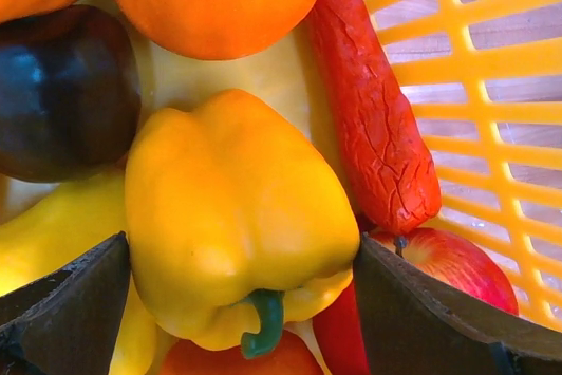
closer object to fingertips the yellow pepper seen at (233, 199) vs the basket seen at (529, 93): the yellow pepper
